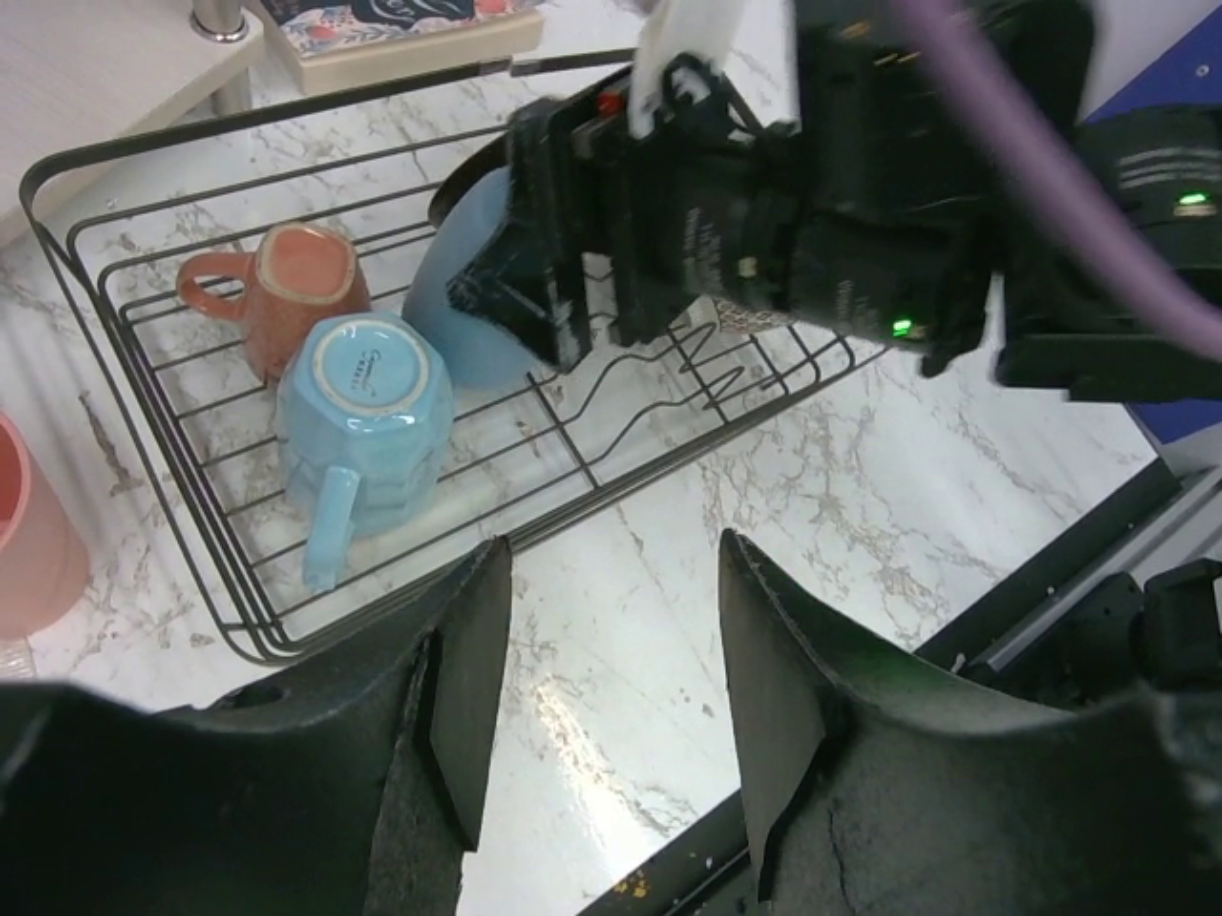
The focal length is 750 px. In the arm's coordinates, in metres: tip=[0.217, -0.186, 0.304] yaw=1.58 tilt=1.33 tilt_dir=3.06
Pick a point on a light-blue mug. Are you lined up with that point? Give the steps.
Light-blue mug: pixel (363, 411)
Spot straight below the gripper: (440, 716)
Offset right in the picture ≈ -0.057 m
Offset up in the picture ≈ 0.104 m
Picture right, in the arm's axes = (cos(yaw), sin(yaw)) = (cos(1.58), sin(1.58)) = (-0.009, 1.000)
Picture up, in the arm's axes = (-sin(yaw), cos(yaw)) = (-1.000, -0.009)
Move = offset right × picture right + offset up × picture up = -0.057 × (-0.009, 1.000) + 0.104 × (-1.000, -0.009) = (-0.103, -0.058) m
Target = tip + move = (0.217, -0.186) + (-0.103, -0.058) = (0.114, -0.244) m
Distance to move = √((-0.103)² + (-0.058)²) = 0.118 m
Lined up (within 0.02 m)? 0.118 ≥ 0.02, so no
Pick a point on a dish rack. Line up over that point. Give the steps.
Dish rack: pixel (573, 411)
Spot straight below the gripper: (440, 716)
Offset right in the picture ≈ 0.068 m
Offset up in the picture ≈ 0.194 m
Picture right, in the arm's axes = (cos(yaw), sin(yaw)) = (cos(1.58), sin(1.58)) = (-0.009, 1.000)
Picture up, in the arm's axes = (-sin(yaw), cos(yaw)) = (-1.000, -0.009)
Move = offset right × picture right + offset up × picture up = 0.068 × (-0.009, 1.000) + 0.194 × (-1.000, -0.009) = (-0.195, 0.066) m
Target = tip + move = (0.217, -0.186) + (-0.195, 0.066) = (0.022, -0.120) m
Distance to move = √((-0.195)² + 0.066²) = 0.206 m
Already lined up (within 0.02 m)? 0.206 ≥ 0.02, so no
